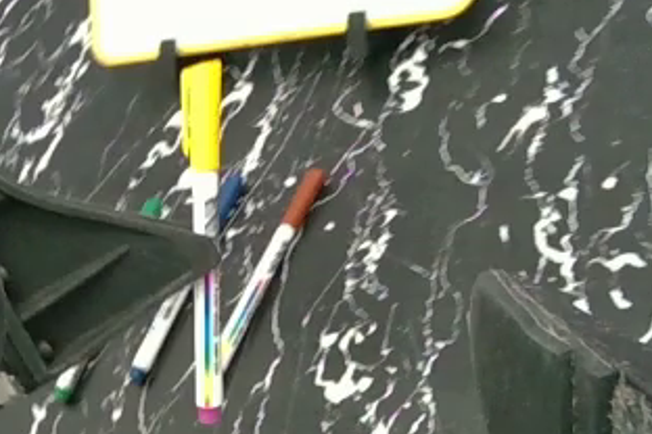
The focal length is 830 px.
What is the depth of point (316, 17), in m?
0.546
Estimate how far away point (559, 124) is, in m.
0.457
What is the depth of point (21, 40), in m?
0.763
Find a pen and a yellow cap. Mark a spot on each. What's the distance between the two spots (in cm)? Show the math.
Pen: pixel (314, 176), depth ≈ 49.7 cm
Yellow cap: pixel (203, 80), depth ≈ 30.9 cm
Gap in the image plane ≈ 5.9 cm
Depth gap = 49.7 - 30.9 = 18.8 cm
Distance = sqrt(gap in the image plane^2 + depth gap^2) = sqrt(5.9^2 + 18.8^2) = 19.7 cm
